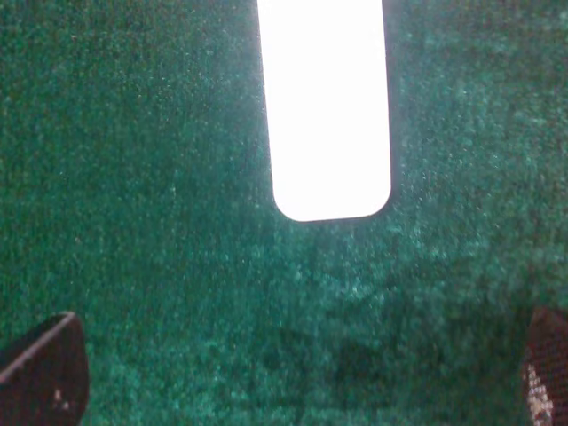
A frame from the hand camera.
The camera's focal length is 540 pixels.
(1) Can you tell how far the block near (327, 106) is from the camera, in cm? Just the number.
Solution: 29.8
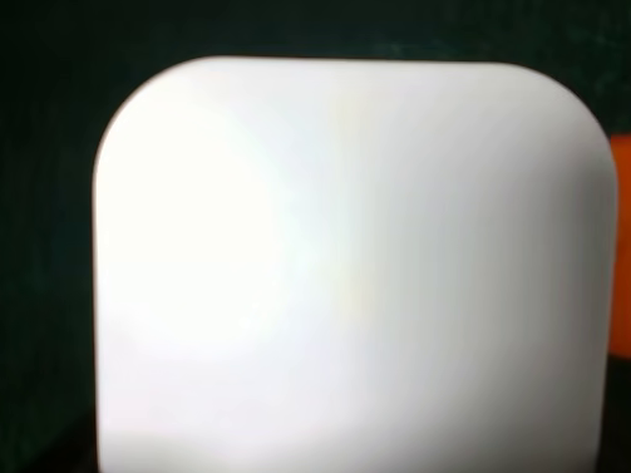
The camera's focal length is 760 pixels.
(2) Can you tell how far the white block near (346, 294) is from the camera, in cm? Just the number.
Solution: 8.4
